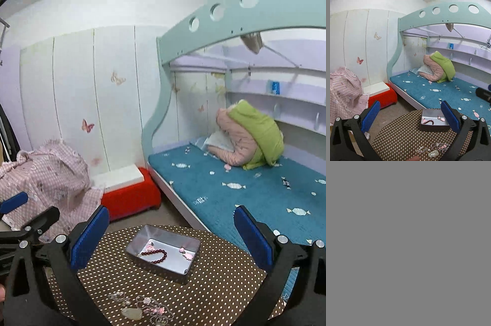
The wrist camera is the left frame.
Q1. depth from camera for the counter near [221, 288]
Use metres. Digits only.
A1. 0.228

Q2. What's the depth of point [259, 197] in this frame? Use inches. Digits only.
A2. 32.8

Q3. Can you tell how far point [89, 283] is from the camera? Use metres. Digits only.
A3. 0.260

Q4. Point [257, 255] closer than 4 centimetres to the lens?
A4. No.

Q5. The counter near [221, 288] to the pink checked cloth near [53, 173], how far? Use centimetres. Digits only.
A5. 100.0

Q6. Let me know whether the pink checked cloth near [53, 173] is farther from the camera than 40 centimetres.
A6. Yes.

